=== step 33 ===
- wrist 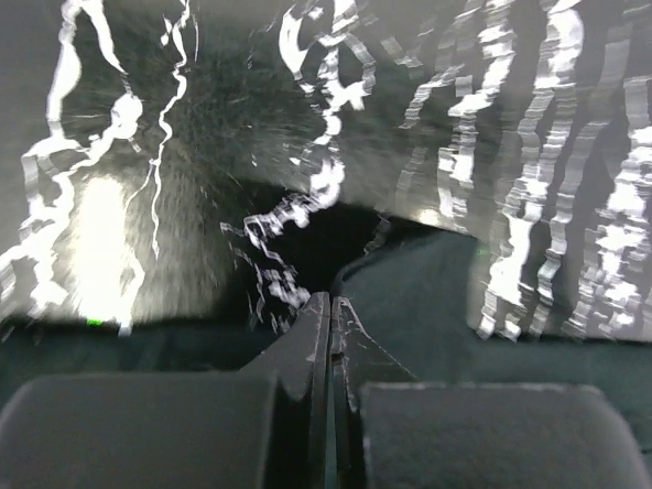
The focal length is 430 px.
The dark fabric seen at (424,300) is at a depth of 0.288 meters.
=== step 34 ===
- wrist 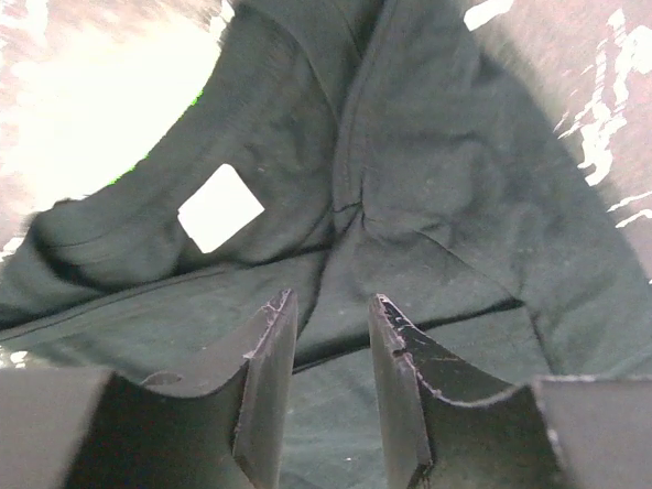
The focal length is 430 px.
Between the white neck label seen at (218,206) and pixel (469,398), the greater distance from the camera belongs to the white neck label seen at (218,206).
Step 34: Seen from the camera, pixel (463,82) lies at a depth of 0.187 meters.
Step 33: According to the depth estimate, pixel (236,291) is 0.246 meters from the camera.
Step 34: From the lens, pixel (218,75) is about 0.177 meters away.
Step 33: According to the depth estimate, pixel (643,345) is 0.389 meters from the camera.
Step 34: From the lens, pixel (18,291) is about 0.195 meters away.
